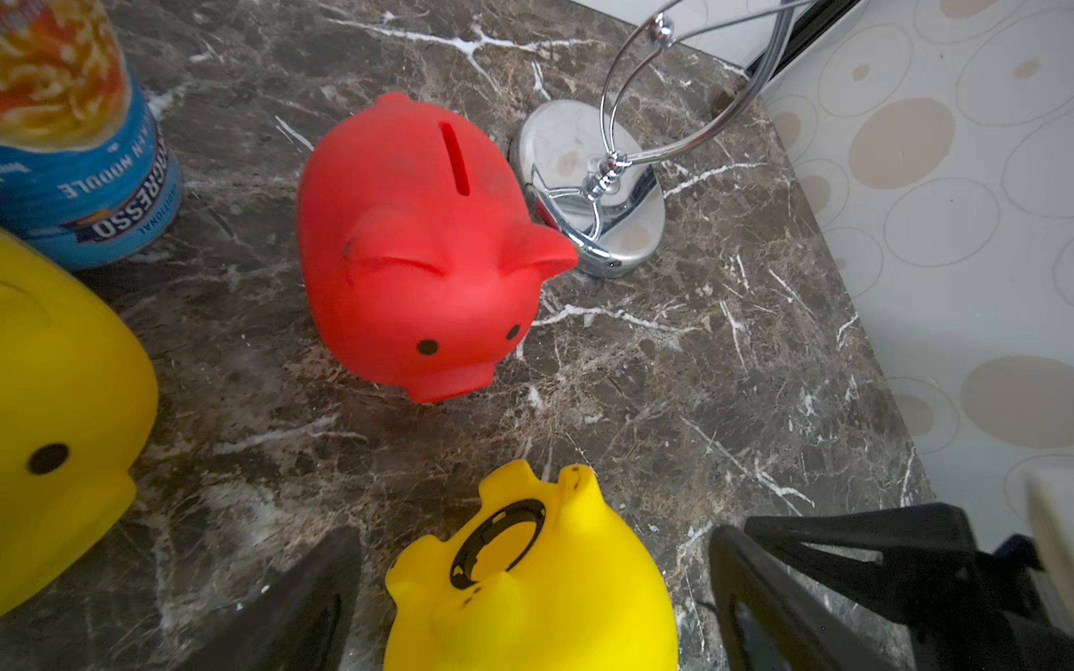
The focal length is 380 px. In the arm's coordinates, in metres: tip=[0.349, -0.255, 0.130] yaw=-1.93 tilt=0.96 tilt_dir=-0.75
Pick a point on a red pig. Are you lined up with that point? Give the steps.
Red pig: pixel (418, 244)
Going straight down, the gripper lands at: (422, 524)
Offset right in the picture ≈ -0.036 m
Offset up in the picture ≈ 0.077 m
Picture right, in the arm's axes = (cos(yaw), sin(yaw)) = (cos(-1.93), sin(-1.93)) = (-0.352, -0.936)
Picture up, in the arm's axes = (-sin(yaw), cos(yaw)) = (0.936, -0.352)
Move = offset right * picture right + offset up * picture up = -0.036 * (-0.352, -0.936) + 0.077 * (0.936, -0.352) = (0.085, 0.007) m
Target = tip + move = (0.349, -0.255) + (0.085, 0.007) = (0.434, -0.248) m
Distance to move = sqrt(0.085^2 + 0.007^2) = 0.085 m
Lined up (within 0.02 m)? 0.085 >= 0.02, so no
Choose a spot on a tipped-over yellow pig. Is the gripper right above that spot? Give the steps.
Tipped-over yellow pig: pixel (541, 615)
Going straight down, the gripper lands at: (422, 524)
Offset right in the picture ≈ 0.017 m
Offset up in the picture ≈ -0.020 m
Picture right, in the arm's axes = (cos(yaw), sin(yaw)) = (cos(-1.93), sin(-1.93)) = (-0.352, -0.936)
Picture up, in the arm's axes = (-sin(yaw), cos(yaw)) = (0.936, -0.352)
Move = offset right * picture right + offset up * picture up = 0.017 * (-0.352, -0.936) + (-0.020) * (0.936, -0.352) = (-0.025, -0.009) m
Target = tip + move = (0.349, -0.255) + (-0.025, -0.009) = (0.324, -0.264) m
Distance to move = sqrt((-0.025)^2 + (-0.009)^2) = 0.027 m
Lined up (within 0.02 m)? 0.027 >= 0.02, so no
